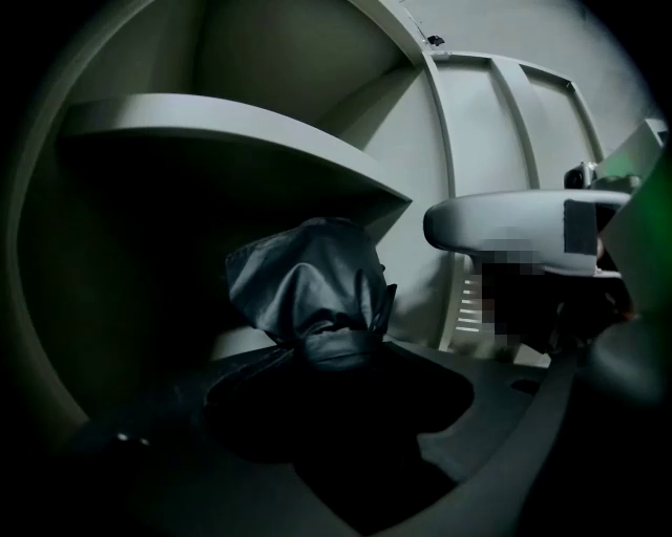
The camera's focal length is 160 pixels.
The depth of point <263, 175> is 5in.
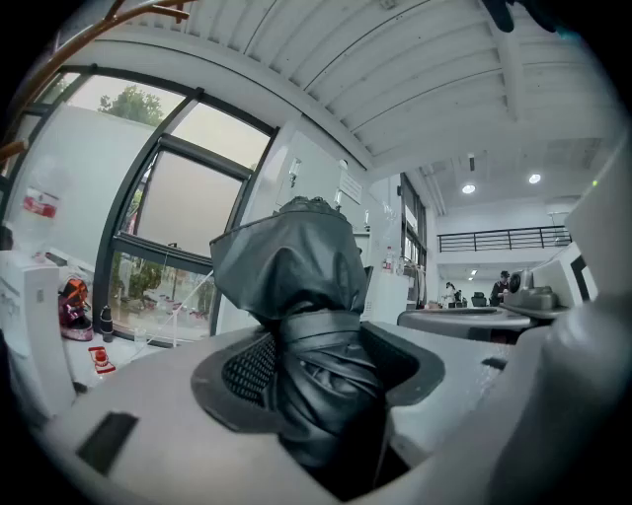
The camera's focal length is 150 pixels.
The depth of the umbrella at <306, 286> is 3in.
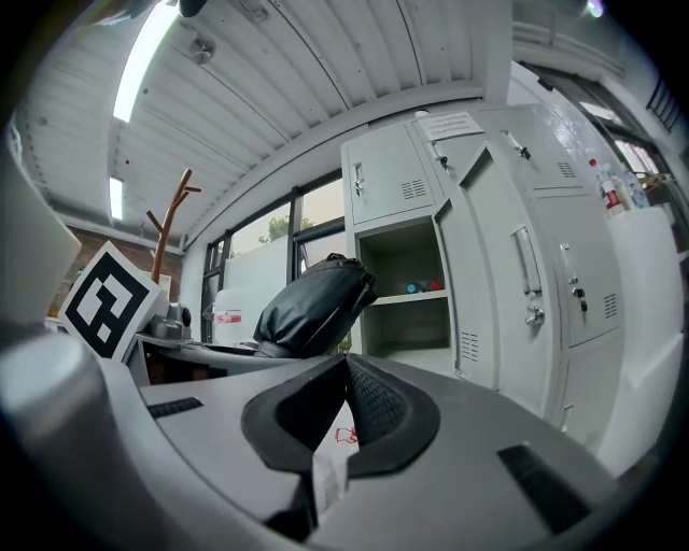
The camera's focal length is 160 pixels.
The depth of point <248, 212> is 86in.
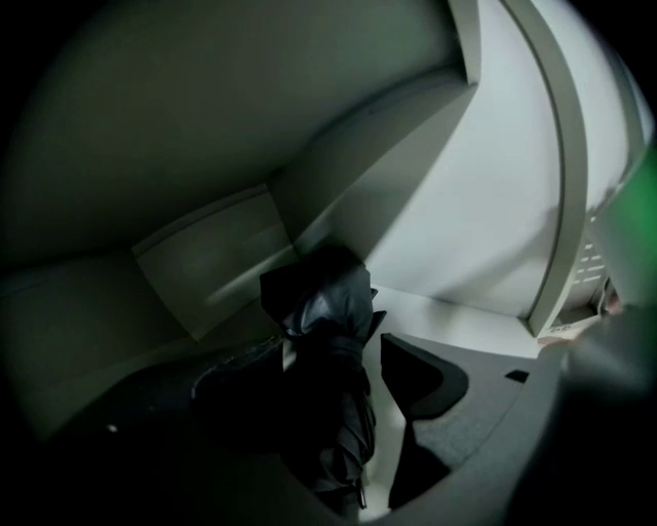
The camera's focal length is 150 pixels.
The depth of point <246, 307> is 11in.
